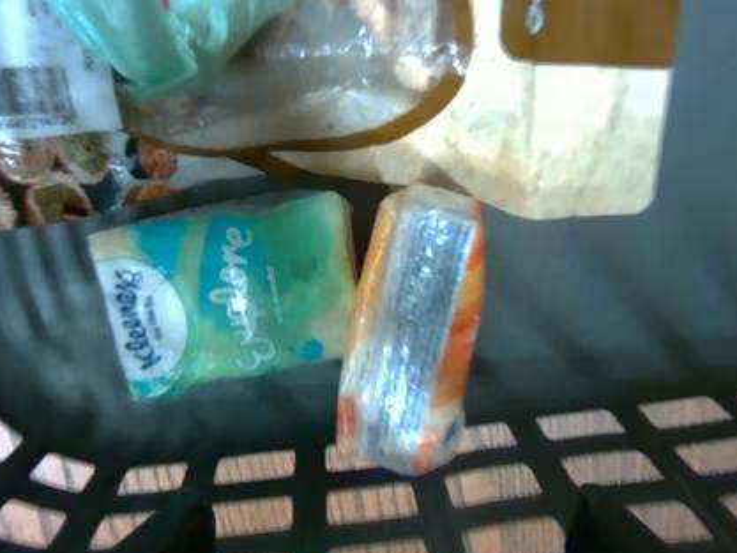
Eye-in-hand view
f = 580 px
<question>If a strip of tape covers one side edge of the picture far enough to hide the soft green-and-teal Kleenex tissue pack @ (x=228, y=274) but not the small packet @ (x=416, y=317), which edge is it on: left or right?</question>
<answer>Left.</answer>
<question>With x set to the small packet @ (x=416, y=317)'s center column, would img[:, x:] contain the soft green-and-teal Kleenex tissue pack's center?</question>
<answer>No.</answer>
<question>In the camera's image, would moving the brown label @ (x=557, y=32) straight to the left head it toward the white barcode label @ (x=32, y=82)?</question>
<answer>Yes.</answer>
<question>Which side border of the image, right or left, has more space between it and the white barcode label @ (x=32, y=82)?</question>
<answer>Right.</answer>
